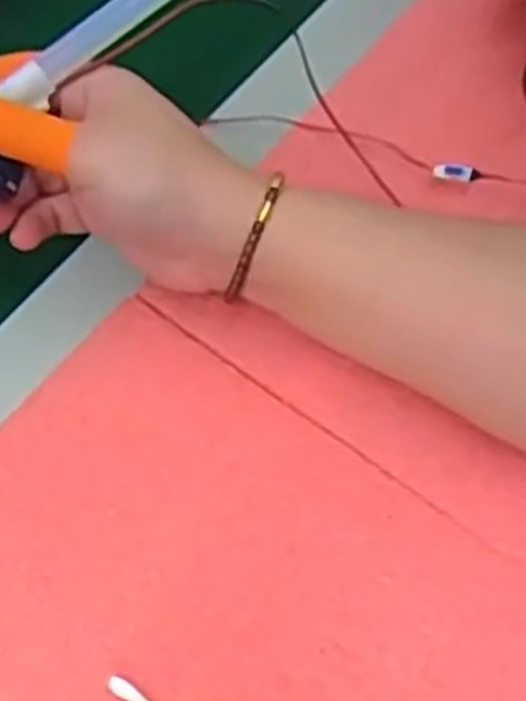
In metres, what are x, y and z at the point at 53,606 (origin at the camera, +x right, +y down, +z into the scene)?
(-0.076, 0.092, 0.323)

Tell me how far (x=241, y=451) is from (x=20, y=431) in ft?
0.282

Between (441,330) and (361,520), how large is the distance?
0.248ft

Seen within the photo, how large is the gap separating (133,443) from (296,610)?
0.090m

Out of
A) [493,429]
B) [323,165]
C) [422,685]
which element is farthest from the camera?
[323,165]

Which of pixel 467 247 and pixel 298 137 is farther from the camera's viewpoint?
pixel 298 137

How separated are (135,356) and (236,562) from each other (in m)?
0.094

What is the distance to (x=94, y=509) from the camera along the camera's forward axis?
342 mm

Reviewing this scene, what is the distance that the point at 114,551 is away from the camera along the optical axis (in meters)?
0.334

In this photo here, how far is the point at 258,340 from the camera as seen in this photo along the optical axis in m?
0.376

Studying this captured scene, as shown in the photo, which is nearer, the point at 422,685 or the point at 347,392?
the point at 422,685

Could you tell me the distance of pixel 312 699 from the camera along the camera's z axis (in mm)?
311

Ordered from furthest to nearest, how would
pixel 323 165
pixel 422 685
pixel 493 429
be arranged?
pixel 323 165 > pixel 493 429 > pixel 422 685

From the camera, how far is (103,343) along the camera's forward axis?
376 mm

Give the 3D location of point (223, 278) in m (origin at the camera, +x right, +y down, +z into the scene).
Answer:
(-0.015, -0.027, 0.355)

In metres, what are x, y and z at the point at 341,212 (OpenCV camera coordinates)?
(0.028, -0.049, 0.346)

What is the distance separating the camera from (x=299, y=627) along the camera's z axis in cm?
32.2

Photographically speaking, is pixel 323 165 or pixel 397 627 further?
pixel 323 165

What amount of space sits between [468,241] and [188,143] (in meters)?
0.108

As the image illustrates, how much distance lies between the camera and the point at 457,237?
0.342 meters

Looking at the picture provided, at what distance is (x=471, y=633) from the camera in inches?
12.83

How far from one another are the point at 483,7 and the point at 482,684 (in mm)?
293

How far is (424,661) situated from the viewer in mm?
320
